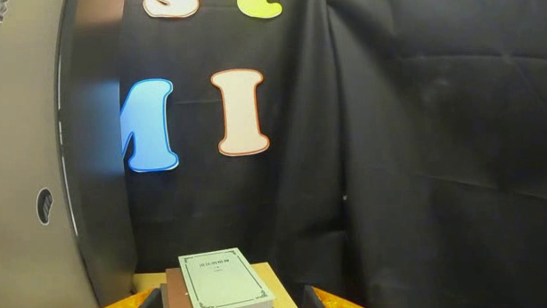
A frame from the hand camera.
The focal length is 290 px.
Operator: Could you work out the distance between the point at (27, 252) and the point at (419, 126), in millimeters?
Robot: I get 849 mm.
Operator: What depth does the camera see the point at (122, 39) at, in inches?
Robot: I'd estimate 28 in.
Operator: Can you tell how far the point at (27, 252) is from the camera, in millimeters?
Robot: About 182 mm from the camera.
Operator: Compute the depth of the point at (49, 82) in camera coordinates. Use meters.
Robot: 0.25 m from the camera.
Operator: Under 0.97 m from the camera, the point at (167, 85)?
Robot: Yep.
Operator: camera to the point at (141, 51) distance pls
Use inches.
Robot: The camera is 29 in from the point at (141, 51).
